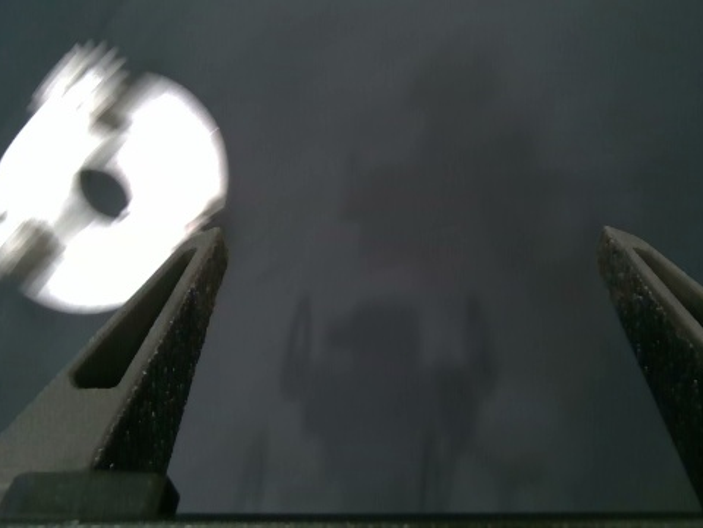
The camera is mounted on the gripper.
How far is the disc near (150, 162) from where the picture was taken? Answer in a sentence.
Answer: Along the camera's viewing axis, the disc near (150, 162) is 31.2 cm out.
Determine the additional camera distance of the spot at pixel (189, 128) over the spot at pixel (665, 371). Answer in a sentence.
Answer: The camera's distance to the spot at pixel (189, 128) is greater than its distance to the spot at pixel (665, 371) by 22.5 cm.
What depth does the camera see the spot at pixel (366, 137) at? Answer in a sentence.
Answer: Judging by eye, the spot at pixel (366, 137) is 31.5 cm from the camera.
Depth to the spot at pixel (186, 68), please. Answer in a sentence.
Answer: The spot at pixel (186, 68) appears at a camera distance of 32.4 cm.
